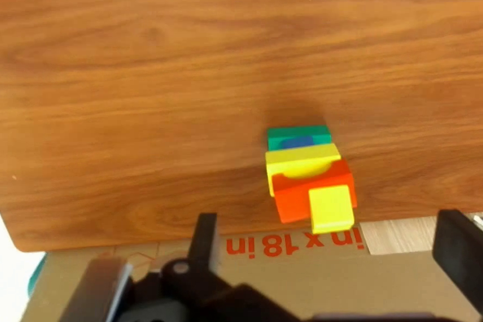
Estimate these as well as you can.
<question>Please tell me the depth of the block at (329,198) as seen from the camera. In inches, please. Format: JSON</question>
<answer>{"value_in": 12.4}</answer>
<question>Hey, how wide's the block at (329,198) (inches)? Format: JSON</question>
<answer>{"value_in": 1.2}</answer>
